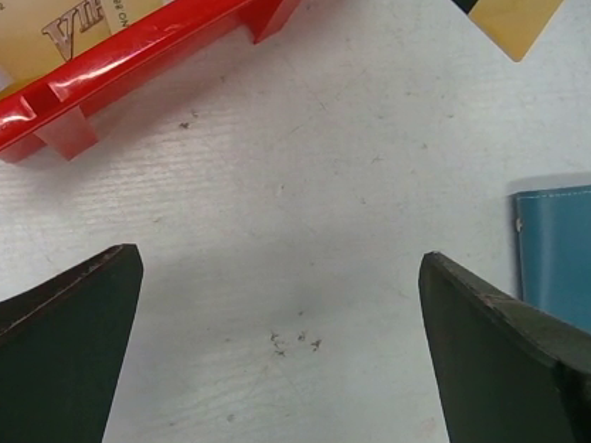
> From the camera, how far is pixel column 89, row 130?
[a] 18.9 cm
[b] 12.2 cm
a
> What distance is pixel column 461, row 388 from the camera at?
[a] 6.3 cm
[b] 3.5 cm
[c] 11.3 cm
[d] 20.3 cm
c
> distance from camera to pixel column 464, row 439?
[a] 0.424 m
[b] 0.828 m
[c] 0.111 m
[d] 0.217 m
c
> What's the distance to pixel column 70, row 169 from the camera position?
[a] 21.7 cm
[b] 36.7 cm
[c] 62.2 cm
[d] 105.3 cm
a
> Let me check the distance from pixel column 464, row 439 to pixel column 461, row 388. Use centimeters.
1.0 cm.
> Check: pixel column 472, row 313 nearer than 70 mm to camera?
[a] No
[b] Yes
a
